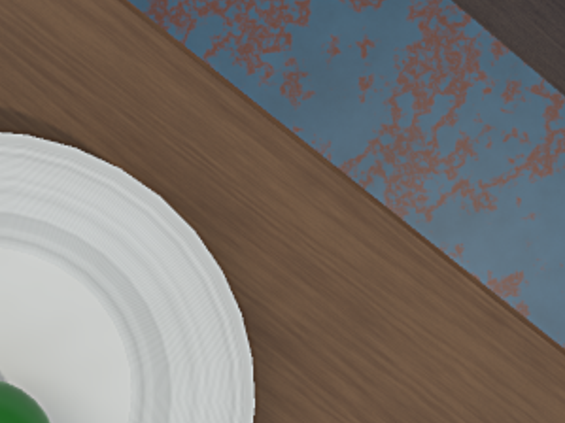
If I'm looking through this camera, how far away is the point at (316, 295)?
around 41.1 centimeters
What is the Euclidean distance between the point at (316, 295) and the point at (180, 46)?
around 9.2 centimeters
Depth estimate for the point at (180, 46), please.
around 39.0 centimeters
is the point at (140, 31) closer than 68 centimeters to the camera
yep
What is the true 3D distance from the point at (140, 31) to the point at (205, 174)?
around 4.9 centimeters
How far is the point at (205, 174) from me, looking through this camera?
around 39.7 centimeters
